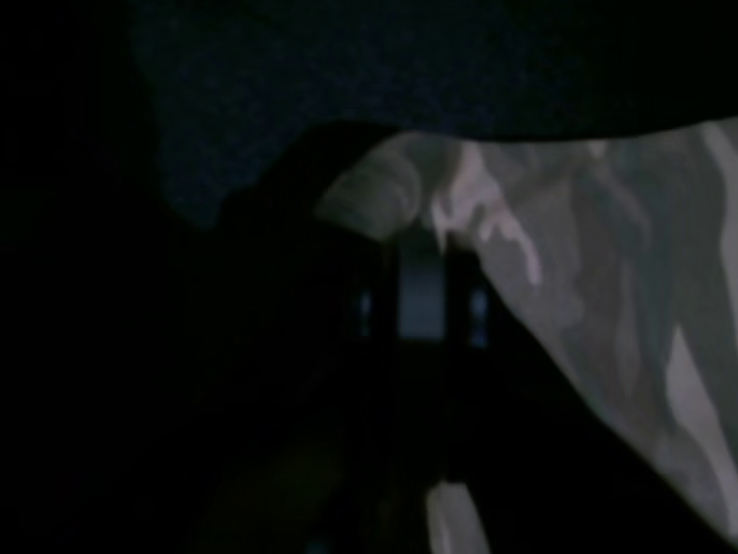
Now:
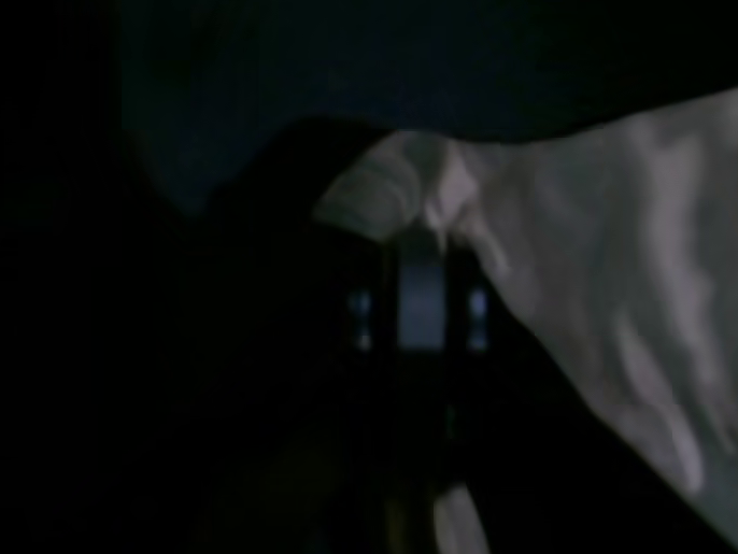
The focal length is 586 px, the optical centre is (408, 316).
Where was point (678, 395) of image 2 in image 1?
[730, 411]
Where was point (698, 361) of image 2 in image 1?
out of view
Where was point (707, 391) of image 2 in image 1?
out of view
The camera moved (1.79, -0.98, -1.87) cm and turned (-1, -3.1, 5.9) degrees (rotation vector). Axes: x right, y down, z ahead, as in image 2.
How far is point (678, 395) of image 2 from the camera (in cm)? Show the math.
Match in image 1: (730, 411)
Lens distortion: small
Without the rotation = (730, 411) rotated by (1, 3.1, -5.9) degrees = (780, 367)
Parallax in x = 780 − 678 = 102 px
Pixels from centre = 780 − 408 = 372 px
Depth = (focal length × move right − pixels from centre × move ahead) ÷ parallax = (586 × 1.79 − 372 × (-1.87)) ÷ 102 = (1048.94 − (-695.64)) ÷ 102 = 1744.58 ÷ 102 = 17.1 cm
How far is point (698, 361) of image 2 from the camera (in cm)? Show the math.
Match in image 1: out of view, so can't triangulate
Estimated depth ≈ 17.1 cm
